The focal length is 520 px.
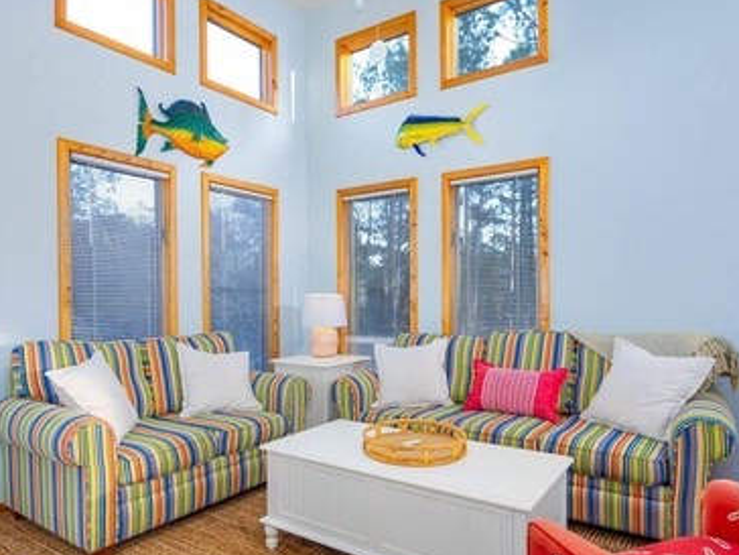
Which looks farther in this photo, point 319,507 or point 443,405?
point 443,405

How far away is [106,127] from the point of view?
3308 millimetres

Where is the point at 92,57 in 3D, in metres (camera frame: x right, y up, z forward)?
(-1.75, 1.37, 3.26)

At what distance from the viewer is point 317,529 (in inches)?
87.4

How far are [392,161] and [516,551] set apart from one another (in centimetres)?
321

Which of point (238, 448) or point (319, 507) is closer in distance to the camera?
point (319, 507)

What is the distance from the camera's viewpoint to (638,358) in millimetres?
2820

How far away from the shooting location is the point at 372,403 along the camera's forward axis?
3.33 m

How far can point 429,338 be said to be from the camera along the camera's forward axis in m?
3.75

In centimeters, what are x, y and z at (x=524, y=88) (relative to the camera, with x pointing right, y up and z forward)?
(109, 132, 374)

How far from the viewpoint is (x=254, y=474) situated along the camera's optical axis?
300cm

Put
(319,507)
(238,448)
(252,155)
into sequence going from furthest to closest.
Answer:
(252,155)
(238,448)
(319,507)

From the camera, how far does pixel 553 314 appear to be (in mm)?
3598

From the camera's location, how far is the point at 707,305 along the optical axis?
3.11 m

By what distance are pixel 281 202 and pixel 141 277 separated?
1.48 meters

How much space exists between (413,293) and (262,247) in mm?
1393

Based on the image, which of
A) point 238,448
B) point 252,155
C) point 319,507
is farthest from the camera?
point 252,155

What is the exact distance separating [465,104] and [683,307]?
2.05m

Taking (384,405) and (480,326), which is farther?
(480,326)

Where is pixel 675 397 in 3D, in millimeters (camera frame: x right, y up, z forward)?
(1511, -601, 2584)

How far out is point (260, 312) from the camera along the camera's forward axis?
4.49 meters

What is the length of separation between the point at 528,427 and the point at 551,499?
32.7 inches

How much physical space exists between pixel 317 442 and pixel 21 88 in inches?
102
